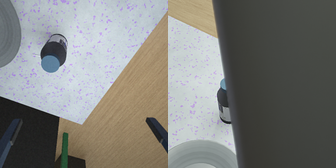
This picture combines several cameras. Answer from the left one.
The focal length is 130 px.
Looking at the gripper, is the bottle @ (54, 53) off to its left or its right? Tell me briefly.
The answer is left.
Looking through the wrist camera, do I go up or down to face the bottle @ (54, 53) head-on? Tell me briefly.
Up, in the image.
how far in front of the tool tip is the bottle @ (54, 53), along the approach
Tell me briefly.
13.5 centimeters along the approach axis.
